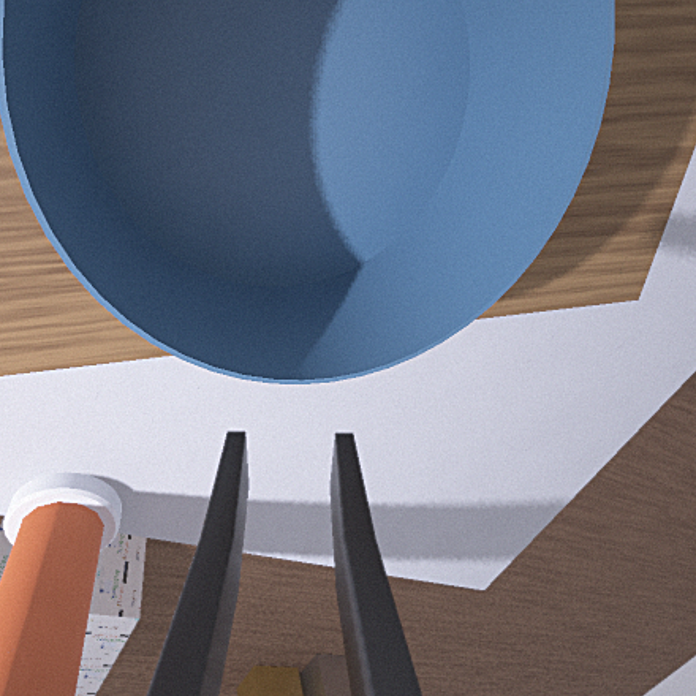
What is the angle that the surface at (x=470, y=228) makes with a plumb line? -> 1 degree
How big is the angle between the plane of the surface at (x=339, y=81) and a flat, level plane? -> 0 degrees
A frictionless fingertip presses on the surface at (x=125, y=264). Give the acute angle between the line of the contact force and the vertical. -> 89 degrees
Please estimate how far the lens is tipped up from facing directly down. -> 36 degrees
